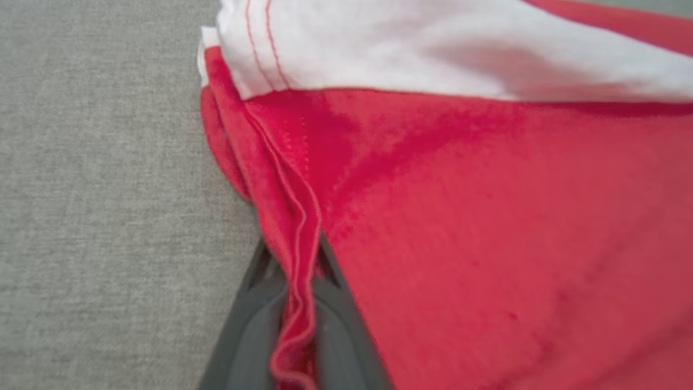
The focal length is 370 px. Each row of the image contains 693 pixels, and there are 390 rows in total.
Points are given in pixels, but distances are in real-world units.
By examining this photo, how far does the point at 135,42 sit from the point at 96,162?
0.057 meters

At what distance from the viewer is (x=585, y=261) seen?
0.364 ft

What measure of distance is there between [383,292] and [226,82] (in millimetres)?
74

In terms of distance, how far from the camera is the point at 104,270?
0.090 metres

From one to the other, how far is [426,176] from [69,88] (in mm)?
123

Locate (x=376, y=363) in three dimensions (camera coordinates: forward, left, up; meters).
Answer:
(0.063, -0.005, -0.027)

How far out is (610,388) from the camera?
3.76 inches

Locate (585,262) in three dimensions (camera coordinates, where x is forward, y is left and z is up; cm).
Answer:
(11.1, -6.5, -1.8)

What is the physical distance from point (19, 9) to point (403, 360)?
195 millimetres

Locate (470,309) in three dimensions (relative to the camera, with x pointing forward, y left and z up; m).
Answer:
(0.099, -0.030, -0.028)

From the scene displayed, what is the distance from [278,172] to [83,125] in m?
0.070

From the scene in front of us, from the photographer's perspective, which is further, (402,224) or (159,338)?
(402,224)

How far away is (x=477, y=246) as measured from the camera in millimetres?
107

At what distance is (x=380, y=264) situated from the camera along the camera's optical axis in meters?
0.100

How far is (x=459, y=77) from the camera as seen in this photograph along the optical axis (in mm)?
120

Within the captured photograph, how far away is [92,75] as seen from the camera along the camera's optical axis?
121 mm

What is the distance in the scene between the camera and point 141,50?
0.131 m

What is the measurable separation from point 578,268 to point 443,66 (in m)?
0.068

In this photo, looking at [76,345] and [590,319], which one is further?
[590,319]

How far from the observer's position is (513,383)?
0.303 feet
